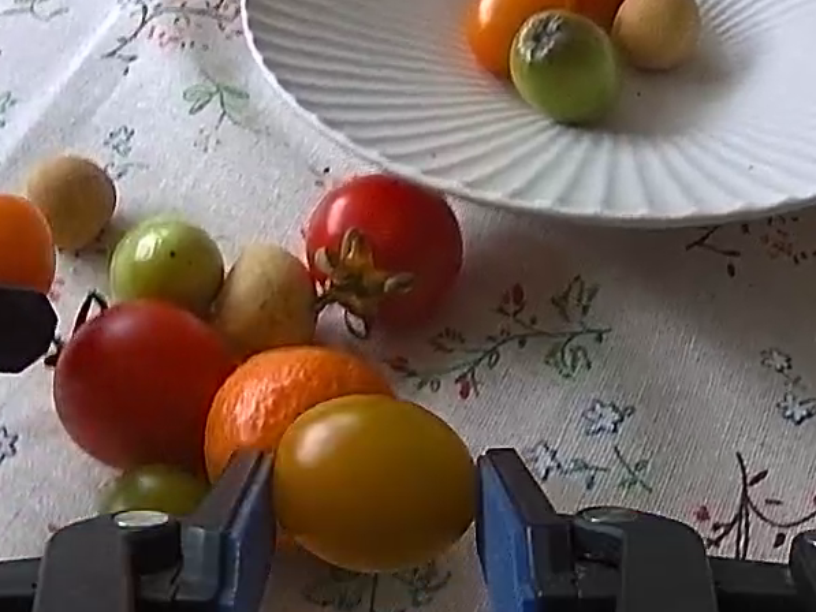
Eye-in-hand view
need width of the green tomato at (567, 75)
Around 3 centimeters across.

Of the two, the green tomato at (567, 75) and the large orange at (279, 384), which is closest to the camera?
The large orange is the nearer one.

